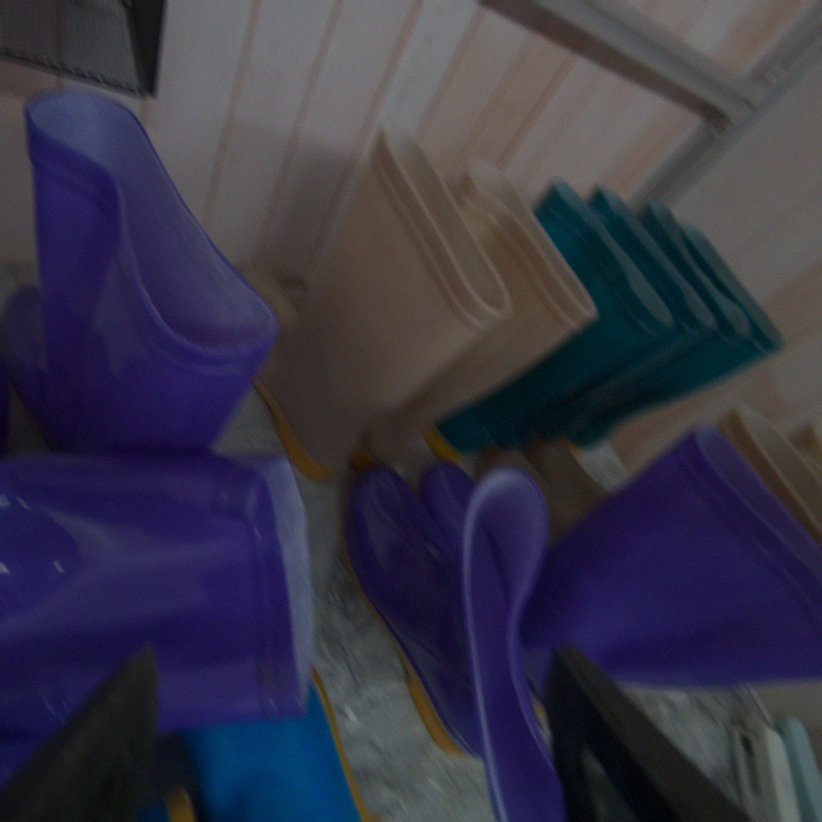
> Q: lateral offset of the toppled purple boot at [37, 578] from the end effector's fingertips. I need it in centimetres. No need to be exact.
left by 15 centimetres
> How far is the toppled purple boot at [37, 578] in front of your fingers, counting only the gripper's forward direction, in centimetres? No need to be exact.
about 11 centimetres
